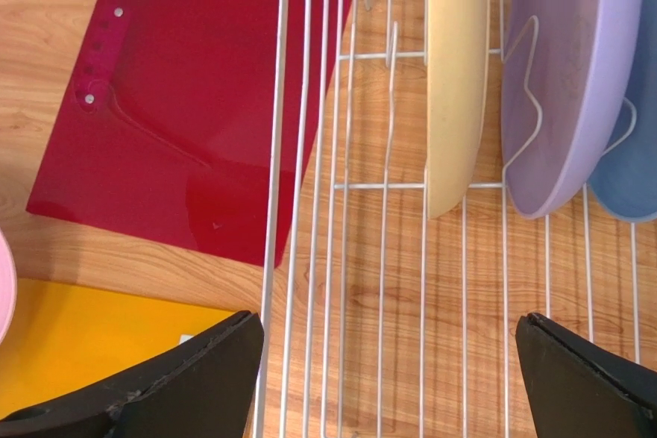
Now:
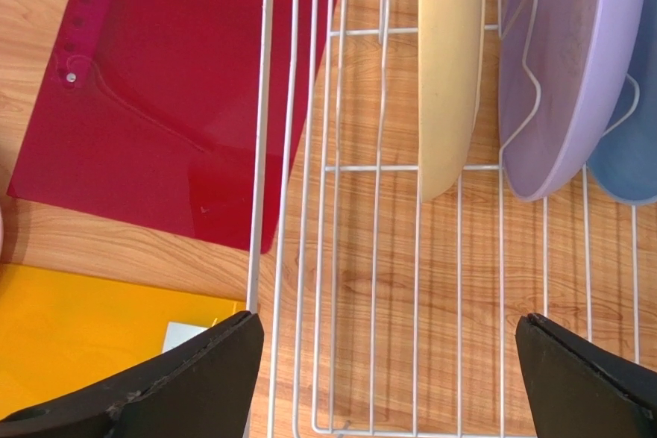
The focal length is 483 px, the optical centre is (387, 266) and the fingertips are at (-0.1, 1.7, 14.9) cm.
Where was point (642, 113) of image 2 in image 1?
[639, 134]
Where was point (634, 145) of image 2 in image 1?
[632, 164]
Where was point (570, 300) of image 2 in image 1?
[572, 313]
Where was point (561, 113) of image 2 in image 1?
[562, 134]
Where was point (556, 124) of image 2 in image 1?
[557, 144]
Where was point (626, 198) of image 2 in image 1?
[625, 216]
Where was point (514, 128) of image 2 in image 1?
[516, 148]
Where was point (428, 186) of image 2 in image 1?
[436, 204]
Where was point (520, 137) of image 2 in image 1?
[522, 156]
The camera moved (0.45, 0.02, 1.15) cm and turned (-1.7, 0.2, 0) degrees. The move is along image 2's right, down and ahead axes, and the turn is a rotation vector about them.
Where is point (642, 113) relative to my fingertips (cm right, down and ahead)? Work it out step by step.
Same point in image 1: (639, 134)
Lens distortion: small
Without the rotation = (639, 134) rotated by (1.7, -0.2, 0) degrees = (639, 119)
Shift in y = 119 − 113 = 6 px, too small to triangulate
Estimated depth ≈ 28.1 cm
Right of the camera ≈ 15.0 cm
Down from the camera ≈ -9.0 cm
From the fingertips = (right, down, depth) − fingertips = (15.0, -9.0, 28.1) − (-0.1, 1.7, 14.9) = (15.1, -10.7, 13.2) cm
Between the fingers? no
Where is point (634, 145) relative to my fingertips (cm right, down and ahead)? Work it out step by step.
Same point in image 1: (632, 164)
Lens distortion: small
Without the rotation = (632, 164) rotated by (1.7, -0.2, 0) degrees = (632, 149)
Shift in y = 149 − 145 = 4 px, too small to triangulate
Estimated depth ≈ 28.3 cm
Right of the camera ≈ 14.6 cm
Down from the camera ≈ -7.2 cm
From the fingertips = (right, down, depth) − fingertips = (14.6, -7.2, 28.3) − (-0.1, 1.7, 14.9) = (14.7, -8.9, 13.4) cm
Between the fingers? no
